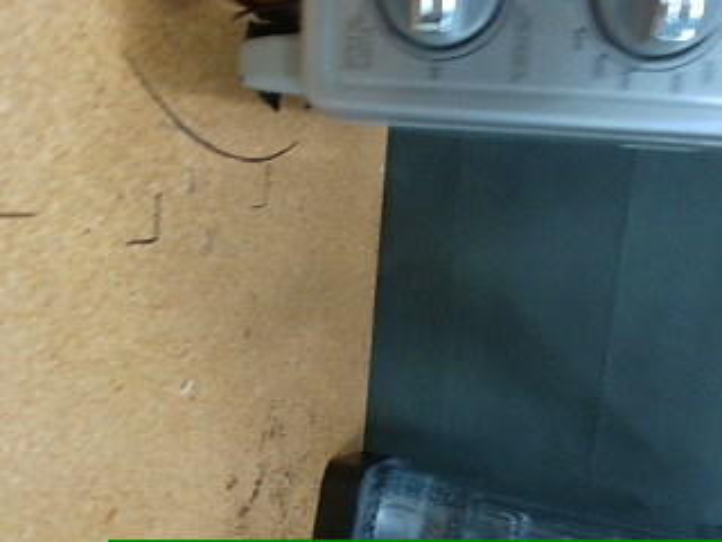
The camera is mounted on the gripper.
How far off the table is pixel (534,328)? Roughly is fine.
5 inches
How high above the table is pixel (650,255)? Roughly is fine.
8 inches
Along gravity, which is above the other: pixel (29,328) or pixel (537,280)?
pixel (537,280)
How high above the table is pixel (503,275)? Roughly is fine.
4 inches
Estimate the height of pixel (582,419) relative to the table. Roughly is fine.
7 inches
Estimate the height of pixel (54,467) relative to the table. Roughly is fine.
0 inches
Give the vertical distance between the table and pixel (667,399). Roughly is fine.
10 inches
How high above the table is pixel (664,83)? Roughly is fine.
7 inches
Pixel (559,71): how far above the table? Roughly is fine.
6 inches
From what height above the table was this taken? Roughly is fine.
6 inches
